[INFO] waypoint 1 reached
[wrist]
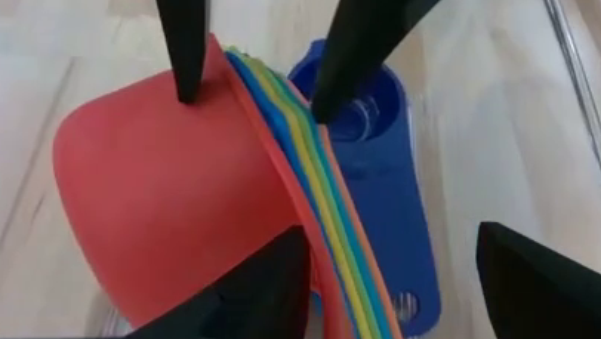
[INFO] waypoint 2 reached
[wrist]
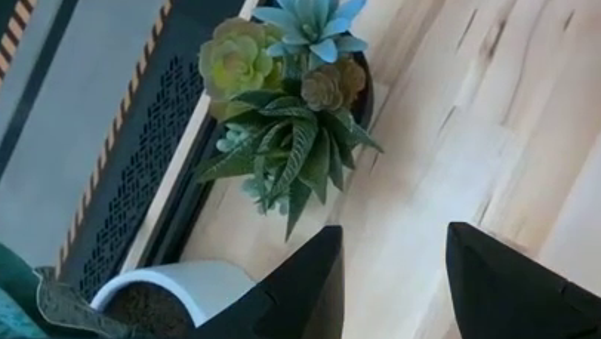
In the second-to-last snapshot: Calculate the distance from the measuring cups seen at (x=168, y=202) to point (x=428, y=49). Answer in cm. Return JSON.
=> {"value_cm": 19.0}
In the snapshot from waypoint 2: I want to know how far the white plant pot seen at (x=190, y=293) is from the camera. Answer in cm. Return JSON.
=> {"value_cm": 29.5}
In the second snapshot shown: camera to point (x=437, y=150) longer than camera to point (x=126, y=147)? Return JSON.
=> {"value": false}
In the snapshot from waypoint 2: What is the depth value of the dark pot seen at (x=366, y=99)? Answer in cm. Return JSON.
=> {"value_cm": 27.0}
